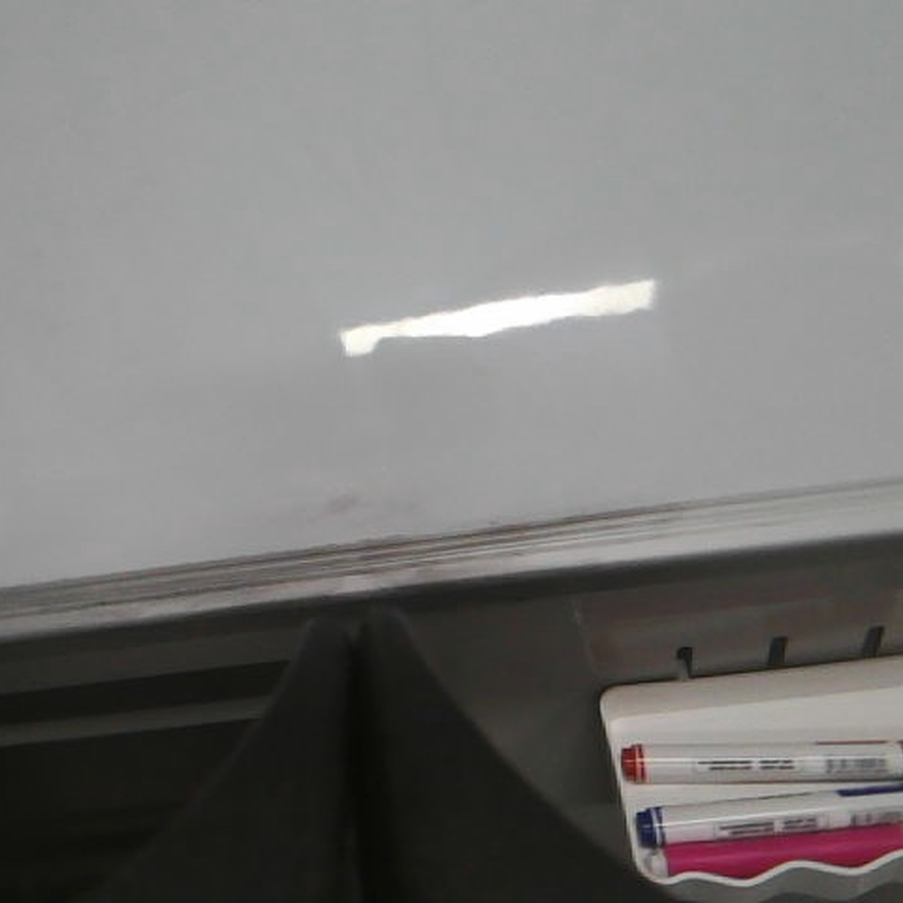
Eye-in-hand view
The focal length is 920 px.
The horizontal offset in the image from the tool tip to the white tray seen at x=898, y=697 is 23.9 cm right.
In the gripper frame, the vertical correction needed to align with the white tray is 18.1 cm down.
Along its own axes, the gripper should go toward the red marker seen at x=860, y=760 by 21.2 cm right and 19.5 cm down.
